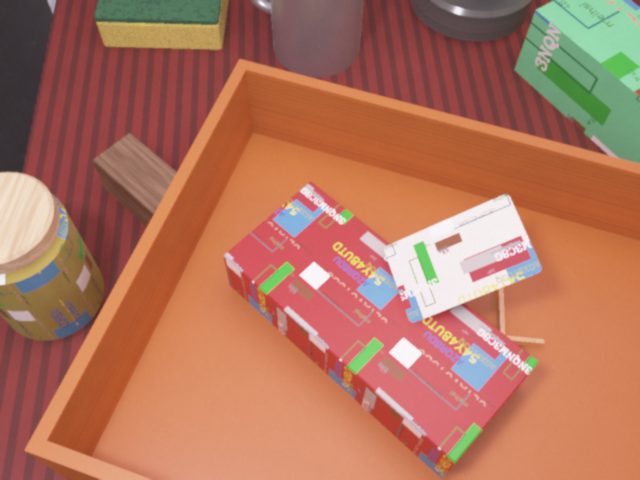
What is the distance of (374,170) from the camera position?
0.547m

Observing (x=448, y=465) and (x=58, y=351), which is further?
(x=58, y=351)

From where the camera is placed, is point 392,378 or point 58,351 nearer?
point 392,378

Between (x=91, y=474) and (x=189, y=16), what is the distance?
387 millimetres

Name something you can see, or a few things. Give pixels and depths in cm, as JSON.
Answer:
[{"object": "box", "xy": [371, 328], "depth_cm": 42.9}, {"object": "card", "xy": [462, 258], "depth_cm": 42.8}]

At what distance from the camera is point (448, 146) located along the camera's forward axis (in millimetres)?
499

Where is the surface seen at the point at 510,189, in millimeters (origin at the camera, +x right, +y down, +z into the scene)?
(143, -38, 517)

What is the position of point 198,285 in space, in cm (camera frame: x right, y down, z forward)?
(-8.7, 3.3, 49.3)

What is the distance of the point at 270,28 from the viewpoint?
630 mm

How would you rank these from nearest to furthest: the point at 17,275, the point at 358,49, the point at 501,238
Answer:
the point at 17,275
the point at 501,238
the point at 358,49

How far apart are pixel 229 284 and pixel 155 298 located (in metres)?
0.057

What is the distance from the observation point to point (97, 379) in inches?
16.02

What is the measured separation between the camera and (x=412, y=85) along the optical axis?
59.7cm

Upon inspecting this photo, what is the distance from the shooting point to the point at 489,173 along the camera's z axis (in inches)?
20.05

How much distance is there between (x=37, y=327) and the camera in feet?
1.471

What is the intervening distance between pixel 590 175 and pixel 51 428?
37.7 cm

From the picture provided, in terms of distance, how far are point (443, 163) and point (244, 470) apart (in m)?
0.260

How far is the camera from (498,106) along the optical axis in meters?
0.586
